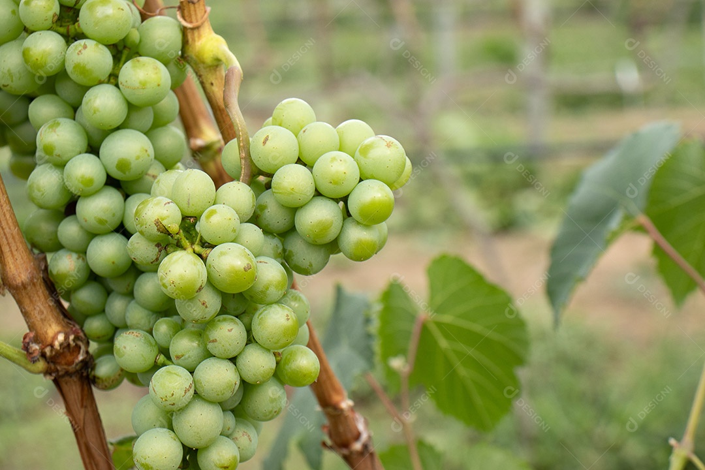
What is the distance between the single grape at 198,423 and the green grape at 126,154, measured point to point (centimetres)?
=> around 7.1 centimetres
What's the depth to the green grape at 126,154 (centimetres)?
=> around 25.1 centimetres
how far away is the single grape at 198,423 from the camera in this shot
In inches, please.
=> around 8.9 inches
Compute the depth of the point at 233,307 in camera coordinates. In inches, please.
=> around 9.5 inches
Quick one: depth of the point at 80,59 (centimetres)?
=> around 24.7 centimetres
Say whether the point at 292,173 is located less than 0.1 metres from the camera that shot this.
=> no
